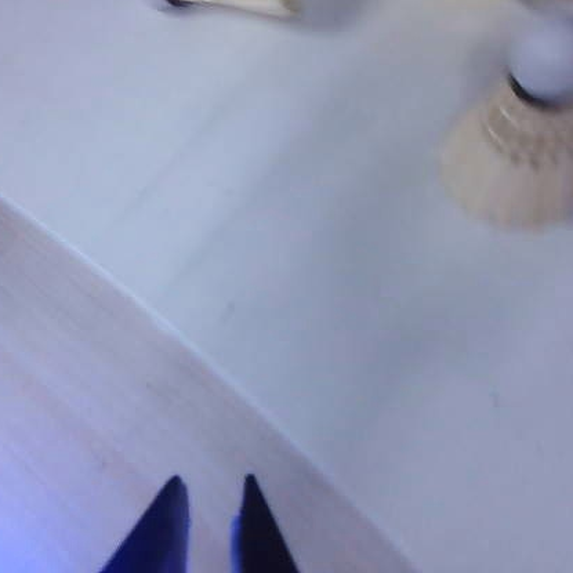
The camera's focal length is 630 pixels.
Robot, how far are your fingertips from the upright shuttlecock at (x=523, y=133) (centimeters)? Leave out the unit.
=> 18.5
